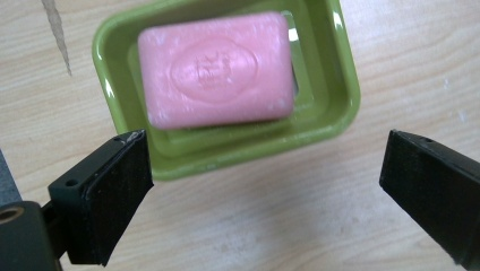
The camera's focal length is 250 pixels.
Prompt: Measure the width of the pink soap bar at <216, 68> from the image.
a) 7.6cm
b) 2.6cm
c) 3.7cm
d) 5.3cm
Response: d)

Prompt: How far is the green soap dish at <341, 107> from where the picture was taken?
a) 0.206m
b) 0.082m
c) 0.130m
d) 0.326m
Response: c)

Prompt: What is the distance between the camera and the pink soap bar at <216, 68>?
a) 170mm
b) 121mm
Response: b)

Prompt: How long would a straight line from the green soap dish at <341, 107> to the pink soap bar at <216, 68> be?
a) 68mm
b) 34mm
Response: a)

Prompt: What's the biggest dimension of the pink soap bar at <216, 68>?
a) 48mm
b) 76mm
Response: b)

